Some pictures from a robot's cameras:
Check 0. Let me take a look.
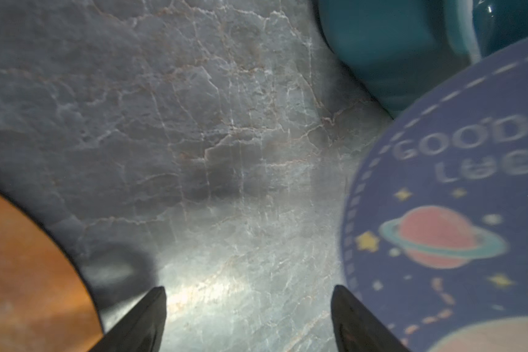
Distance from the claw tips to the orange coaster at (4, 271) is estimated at 88 millimeters.
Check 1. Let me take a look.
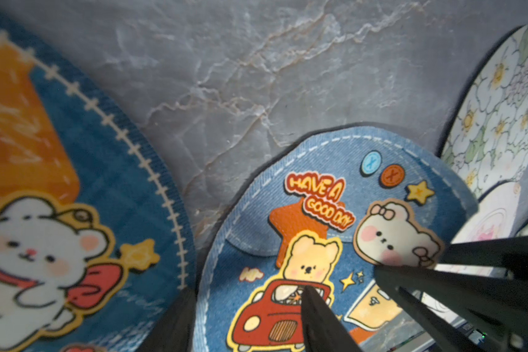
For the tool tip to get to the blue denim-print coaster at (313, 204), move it 37 millimeters to the right, 29 millimeters up and 30 millimeters forward.
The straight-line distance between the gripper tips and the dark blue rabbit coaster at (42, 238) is 79 millimeters.
